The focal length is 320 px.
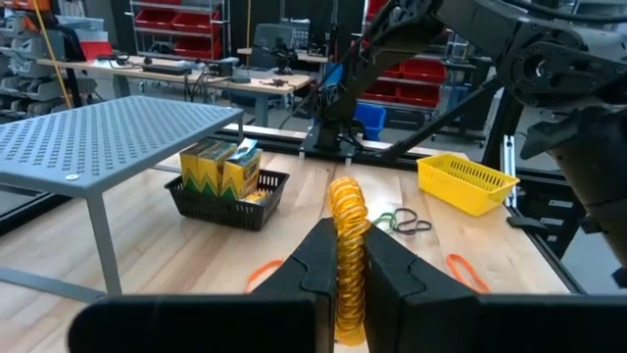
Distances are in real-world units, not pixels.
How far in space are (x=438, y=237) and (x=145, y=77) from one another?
81.28 inches

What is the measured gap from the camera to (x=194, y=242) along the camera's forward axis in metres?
0.423

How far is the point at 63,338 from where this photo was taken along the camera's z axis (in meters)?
0.283

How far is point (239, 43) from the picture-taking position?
3.984 meters

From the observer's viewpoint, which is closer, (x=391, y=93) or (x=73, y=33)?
(x=73, y=33)

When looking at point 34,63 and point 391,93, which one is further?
point 391,93

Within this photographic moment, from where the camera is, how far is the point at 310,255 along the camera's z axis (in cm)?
7.7

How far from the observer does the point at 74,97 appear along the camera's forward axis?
8.104ft

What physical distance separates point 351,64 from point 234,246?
36.4 centimetres

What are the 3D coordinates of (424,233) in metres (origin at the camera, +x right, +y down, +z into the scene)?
(0.166, 0.084, 0.485)

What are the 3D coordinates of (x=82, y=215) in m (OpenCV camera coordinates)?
(-0.341, 0.053, 0.459)

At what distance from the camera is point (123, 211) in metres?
0.475

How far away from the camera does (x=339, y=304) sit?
0.084 meters

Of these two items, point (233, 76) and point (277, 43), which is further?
point (277, 43)

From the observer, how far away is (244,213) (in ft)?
1.438

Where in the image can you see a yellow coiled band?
(347, 249)

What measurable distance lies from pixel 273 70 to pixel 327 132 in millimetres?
1822

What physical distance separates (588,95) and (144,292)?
423 millimetres
